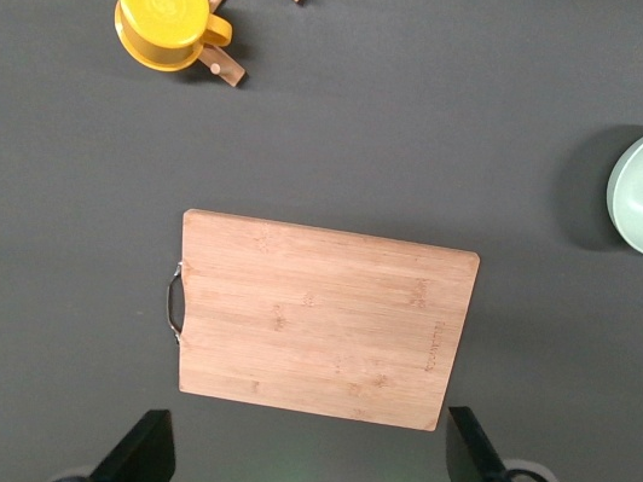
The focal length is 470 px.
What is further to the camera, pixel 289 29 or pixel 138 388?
pixel 138 388

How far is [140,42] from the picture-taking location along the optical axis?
15.58 inches

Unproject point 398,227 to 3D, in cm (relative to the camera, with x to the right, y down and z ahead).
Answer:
(8.5, -1.4, 51.8)

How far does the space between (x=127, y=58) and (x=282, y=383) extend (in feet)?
1.321

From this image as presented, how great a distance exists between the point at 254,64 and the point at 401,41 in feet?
0.489

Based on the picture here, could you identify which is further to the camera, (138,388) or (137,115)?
(138,388)

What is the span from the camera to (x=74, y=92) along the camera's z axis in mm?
509

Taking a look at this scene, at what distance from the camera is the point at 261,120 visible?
499 mm

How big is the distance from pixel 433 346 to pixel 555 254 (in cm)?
17.2

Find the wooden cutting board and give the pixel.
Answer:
(324, 318)

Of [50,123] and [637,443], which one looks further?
[637,443]

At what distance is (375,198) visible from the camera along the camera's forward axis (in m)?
0.511

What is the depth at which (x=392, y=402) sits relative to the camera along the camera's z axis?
572mm

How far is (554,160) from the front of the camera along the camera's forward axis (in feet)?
1.580

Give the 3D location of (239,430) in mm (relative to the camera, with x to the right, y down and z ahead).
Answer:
(-109, 254, 619)

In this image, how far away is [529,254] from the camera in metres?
0.513

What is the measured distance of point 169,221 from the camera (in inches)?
21.31

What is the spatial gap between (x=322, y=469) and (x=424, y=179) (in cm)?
41.3
